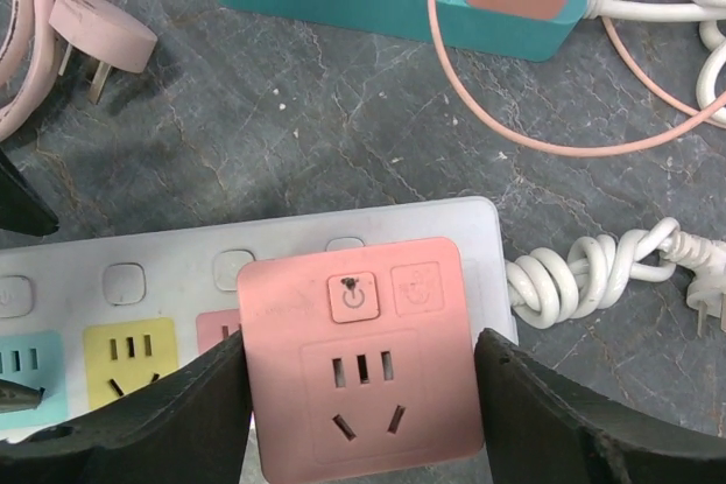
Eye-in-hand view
1. Suppose the white power strip gets flicked horizontally so it crosses the whole picture before leaving. Does it go left or right?
a) left
b) right
b
2. After a left-right flip of the image, is the white power strip to the left or right of the teal block near (x=497, y=26)?
a) left
b) right
b
3. If you slide a sheet of paper up over the printed photo from its bottom edge, which of the white power strip or the square pink plastic adapter plug gets hidden first?
a) the white power strip
b) the square pink plastic adapter plug
b
4. If the picture were rotated 270 degrees clockwise, would the teal block near (x=497, y=26) appear above or below the square pink plastic adapter plug?
a) above
b) below
a
